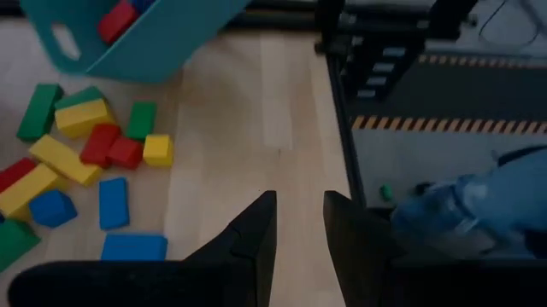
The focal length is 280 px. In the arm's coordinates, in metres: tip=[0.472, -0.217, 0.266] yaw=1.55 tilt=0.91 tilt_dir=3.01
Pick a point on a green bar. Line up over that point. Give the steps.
Green bar: pixel (37, 122)
Where the gripper would land: (254, 284)
Gap right in the picture ≈ -0.307 m
Gap up in the picture ≈ 0.195 m
Picture right, in the arm's axes = (cos(yaw), sin(yaw)) = (cos(1.55), sin(1.55)) = (0.021, 1.000)
Picture up, in the arm's axes = (-sin(yaw), cos(yaw)) = (-1.000, 0.021)
Move = gap right × picture right + gap up × picture up = -0.307 × (0.021, 1.000) + 0.195 × (-1.000, 0.021) = (-0.201, -0.303) m
New position = tip + move = (0.472, -0.217) + (-0.201, -0.303) = (0.271, -0.520) m
Distance to move = √((-0.201)² + (-0.303)²) = 0.364 m
Lined up to begin with (within 0.02 m)? 0.364 ≥ 0.02, so no
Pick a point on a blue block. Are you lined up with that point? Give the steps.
Blue block: pixel (128, 247)
Where the gripper would land: (254, 284)
Gap right in the picture ≈ -0.142 m
Gap up in the picture ≈ 0.031 m
Picture right, in the arm's axes = (cos(yaw), sin(yaw)) = (cos(1.55), sin(1.55)) = (0.021, 1.000)
Picture up, in the arm's axes = (-sin(yaw), cos(yaw)) = (-1.000, 0.021)
Move = gap right × picture right + gap up × picture up = -0.142 × (0.021, 1.000) + 0.031 × (-1.000, 0.021) = (-0.034, -0.141) m
New position = tip + move = (0.472, -0.217) + (-0.034, -0.141) = (0.438, -0.358) m
Distance to move = √((-0.034)² + (-0.141)²) = 0.145 m
Lined up (within 0.02 m)? 0.145 ≥ 0.02, so no
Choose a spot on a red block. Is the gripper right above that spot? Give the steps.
Red block: pixel (107, 131)
Where the gripper would land: (254, 284)
Gap right in the picture ≈ -0.207 m
Gap up in the picture ≈ 0.179 m
Picture right, in the arm's axes = (cos(yaw), sin(yaw)) = (cos(1.55), sin(1.55)) = (0.021, 1.000)
Picture up, in the arm's axes = (-sin(yaw), cos(yaw)) = (-1.000, 0.021)
Move = gap right × picture right + gap up × picture up = -0.207 × (0.021, 1.000) + 0.179 × (-1.000, 0.021) = (-0.183, -0.203) m
New position = tip + move = (0.472, -0.217) + (-0.183, -0.203) = (0.289, -0.420) m
Distance to move = √((-0.183)² + (-0.203)²) = 0.273 m
Lined up (within 0.02 m)? 0.273 ≥ 0.02, so no
